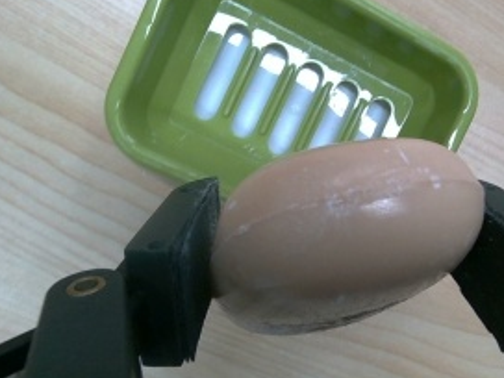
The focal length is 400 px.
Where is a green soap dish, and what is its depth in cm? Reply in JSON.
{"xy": [275, 69], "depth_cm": 17.5}
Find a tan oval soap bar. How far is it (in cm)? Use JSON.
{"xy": [351, 223], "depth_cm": 6.8}
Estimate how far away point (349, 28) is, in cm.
16.1
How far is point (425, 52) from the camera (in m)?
0.16
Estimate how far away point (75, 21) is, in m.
0.17
